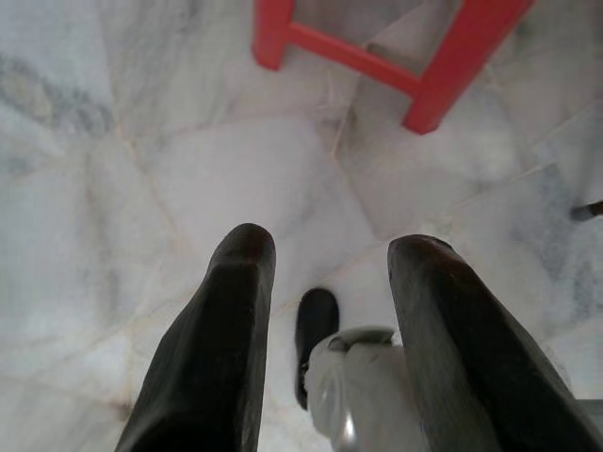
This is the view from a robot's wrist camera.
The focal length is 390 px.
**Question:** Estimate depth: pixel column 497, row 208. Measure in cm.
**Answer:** About 65.7cm

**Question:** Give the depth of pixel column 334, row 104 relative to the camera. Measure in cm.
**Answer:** About 65.3cm

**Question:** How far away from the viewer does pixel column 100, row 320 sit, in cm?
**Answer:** About 63.6cm

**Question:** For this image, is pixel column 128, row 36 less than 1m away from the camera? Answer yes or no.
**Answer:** Yes

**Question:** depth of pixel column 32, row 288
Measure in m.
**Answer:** About 0.639m

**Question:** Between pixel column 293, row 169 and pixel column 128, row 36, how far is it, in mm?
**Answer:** About 363mm

